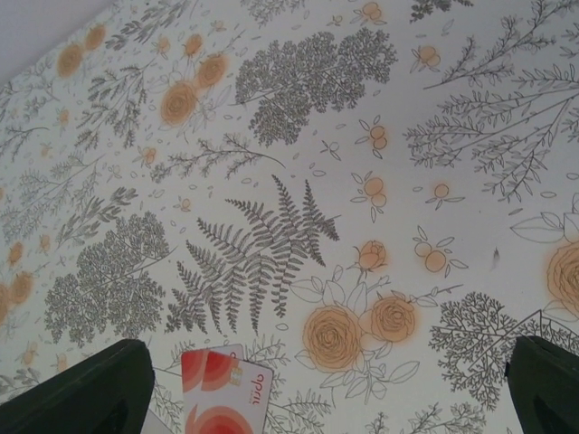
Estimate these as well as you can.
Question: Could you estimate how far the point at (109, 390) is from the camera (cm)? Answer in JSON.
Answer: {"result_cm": 8.3}

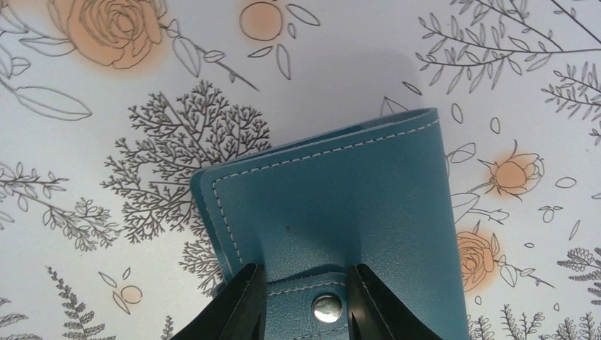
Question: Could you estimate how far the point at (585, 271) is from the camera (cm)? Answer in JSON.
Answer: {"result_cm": 12.7}

